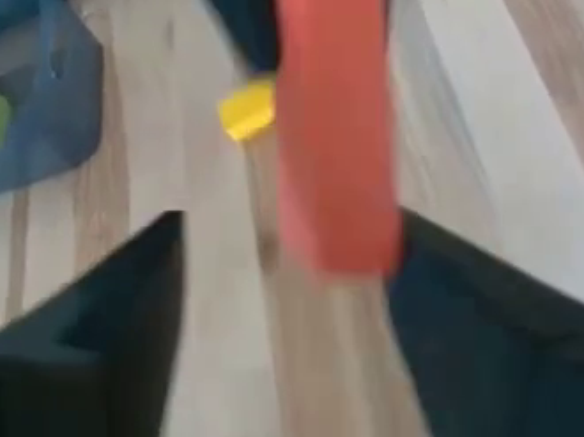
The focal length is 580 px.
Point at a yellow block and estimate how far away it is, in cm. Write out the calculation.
Pixel: (248, 107)
Endpoints: (239, 90), (264, 128)
Span in the image = √((264 - 239)² + (128 - 90)²) = 45 px
Physical span ≈ 3.1 cm
Depth = focal length × physical span / span in the image = 580 × 3.1 / 45 = 40.0 cm
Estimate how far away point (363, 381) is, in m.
0.28
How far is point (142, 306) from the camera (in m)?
0.07
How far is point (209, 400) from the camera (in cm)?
31.1
